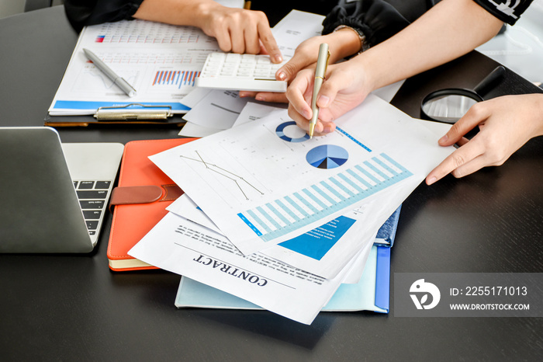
Prompt: camera to the orange notebook distance pls
(in centimetres)
Response: The distance between the lens and the orange notebook is 74.0 cm.

Prompt: Which lies at a shorter distance from the camera: the calculator or the document with colored charts at 299,172?
Response: When the calculator and the document with colored charts at 299,172 are compared by distance to the camera, the closer is the document with colored charts.

Prompt: The magnifying glass at 456,99 is how far from the calculator at 240,73? (in centimetres)
Response: As the crow flies, the calculator at 240,73 to the magnifying glass at 456,99 is 27.9 cm.

Prompt: From the camera, how far is the magnifying glass? (in centimetres)
Response: The magnifying glass sits 87.5 cm from the camera.

